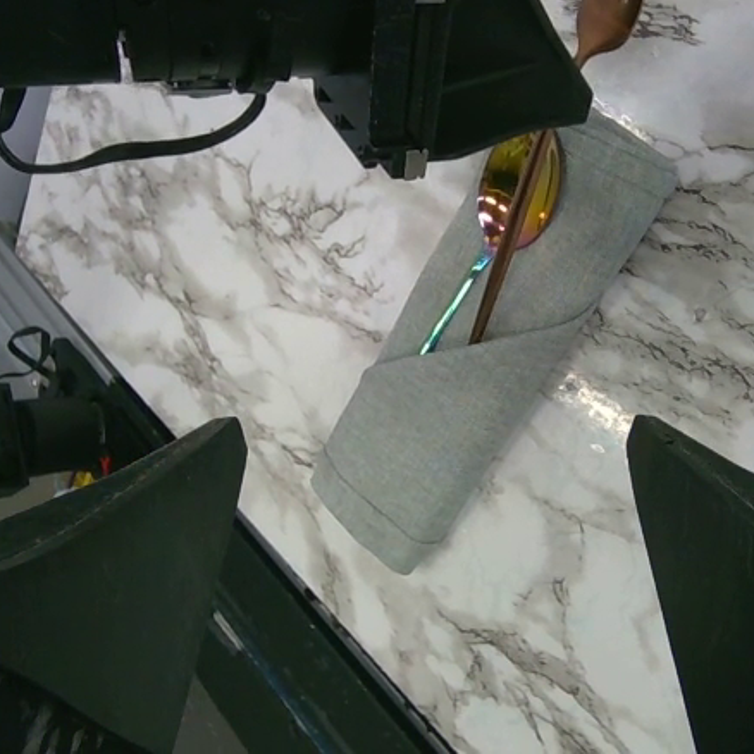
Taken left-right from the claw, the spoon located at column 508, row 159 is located twenty-nine millimetres right.
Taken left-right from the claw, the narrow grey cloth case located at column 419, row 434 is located fifteen millimetres left.
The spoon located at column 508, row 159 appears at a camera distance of three hundred one millimetres.
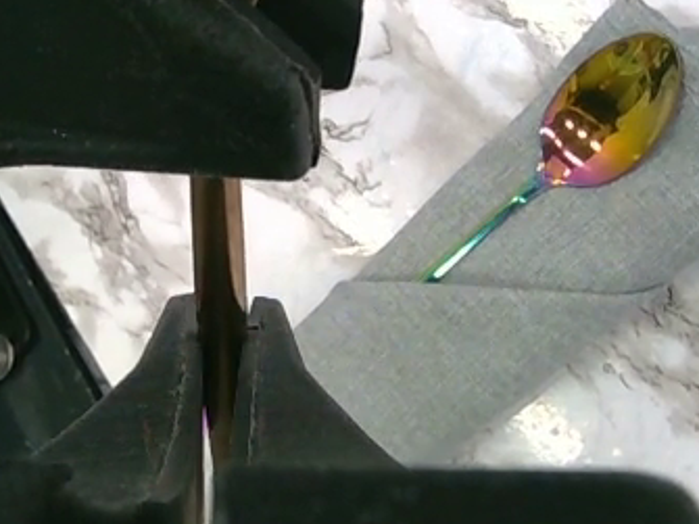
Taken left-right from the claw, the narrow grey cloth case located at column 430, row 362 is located seventy-four millimetres right.
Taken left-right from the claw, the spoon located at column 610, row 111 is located one hundred thirty-one millimetres right.
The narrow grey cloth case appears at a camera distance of three hundred thirty-six millimetres.
